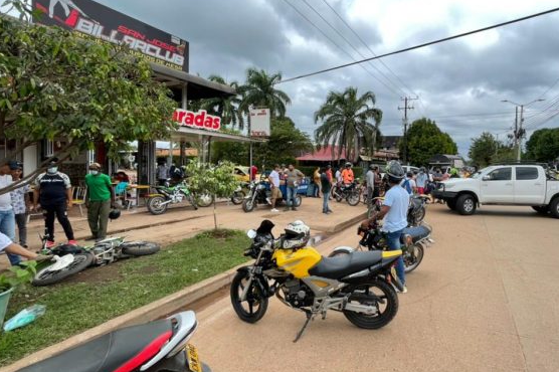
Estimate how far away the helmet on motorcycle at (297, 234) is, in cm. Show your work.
Endpoints: (282, 234), (310, 234)
Real size ≈ 28.9 cm
Size in the image = 310 - 282 = 28 px
Focal length ≈ 360 px
Distance = focal length * real size / size in the image = 360 * 28.9 / 28 = 371.6 cm
